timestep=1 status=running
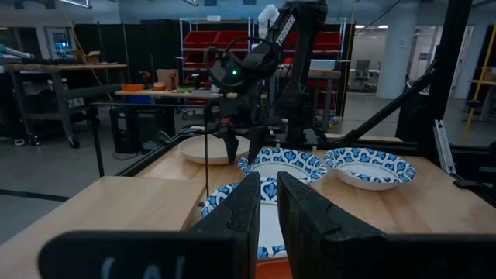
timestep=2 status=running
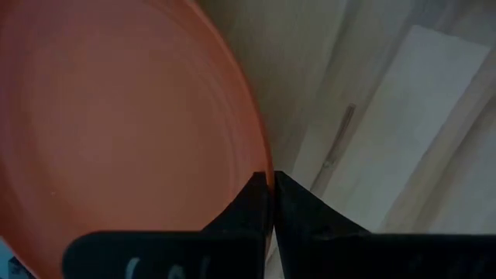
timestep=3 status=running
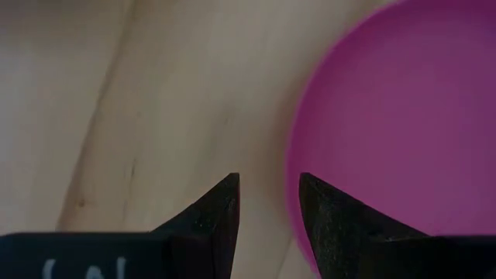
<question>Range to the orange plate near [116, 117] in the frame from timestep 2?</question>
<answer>Around 14.6 centimeters.</answer>
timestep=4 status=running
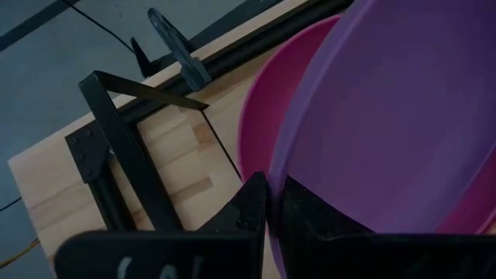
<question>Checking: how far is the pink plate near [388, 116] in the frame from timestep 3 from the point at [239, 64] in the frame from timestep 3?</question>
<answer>Around 10.2 centimeters.</answer>
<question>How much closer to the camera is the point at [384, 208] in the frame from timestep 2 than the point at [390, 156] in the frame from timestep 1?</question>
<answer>42.4 centimeters.</answer>
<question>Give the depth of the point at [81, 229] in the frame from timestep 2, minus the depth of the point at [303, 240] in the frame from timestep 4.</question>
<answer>10.2 centimeters.</answer>
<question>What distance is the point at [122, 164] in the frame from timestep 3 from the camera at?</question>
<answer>Around 15.1 centimeters.</answer>
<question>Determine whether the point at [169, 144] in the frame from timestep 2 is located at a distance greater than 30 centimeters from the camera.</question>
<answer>No.</answer>
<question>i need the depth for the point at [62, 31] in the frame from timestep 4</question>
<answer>Around 126.8 centimeters.</answer>
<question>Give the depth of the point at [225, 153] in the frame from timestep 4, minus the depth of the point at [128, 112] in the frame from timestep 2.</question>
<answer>13.5 centimeters.</answer>
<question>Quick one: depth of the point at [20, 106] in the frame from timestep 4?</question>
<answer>Around 130.9 centimeters.</answer>
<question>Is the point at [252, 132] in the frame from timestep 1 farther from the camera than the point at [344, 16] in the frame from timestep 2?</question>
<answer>Yes.</answer>
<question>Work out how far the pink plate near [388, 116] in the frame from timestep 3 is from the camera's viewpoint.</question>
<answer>Around 16.4 centimeters.</answer>
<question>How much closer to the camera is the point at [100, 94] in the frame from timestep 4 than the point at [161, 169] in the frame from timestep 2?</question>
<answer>3.8 centimeters.</answer>
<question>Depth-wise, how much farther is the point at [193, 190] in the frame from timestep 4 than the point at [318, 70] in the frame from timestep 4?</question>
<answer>Around 20.4 centimeters.</answer>
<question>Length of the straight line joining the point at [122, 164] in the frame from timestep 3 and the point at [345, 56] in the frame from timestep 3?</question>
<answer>Around 15.1 centimeters.</answer>
